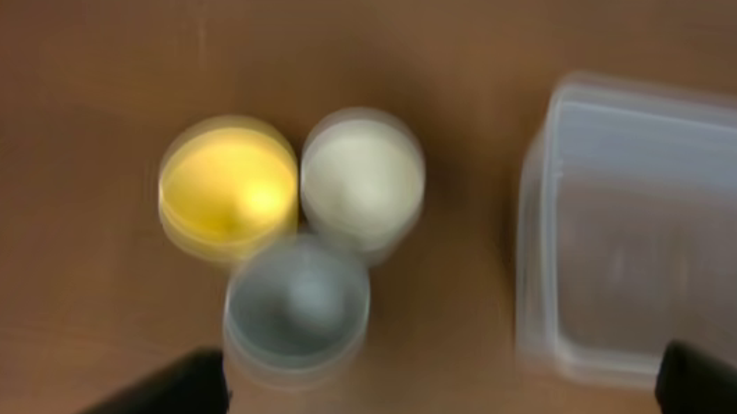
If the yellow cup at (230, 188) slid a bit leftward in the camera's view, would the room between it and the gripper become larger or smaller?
Larger.
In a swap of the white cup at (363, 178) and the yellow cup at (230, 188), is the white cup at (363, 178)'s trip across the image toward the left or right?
Left.
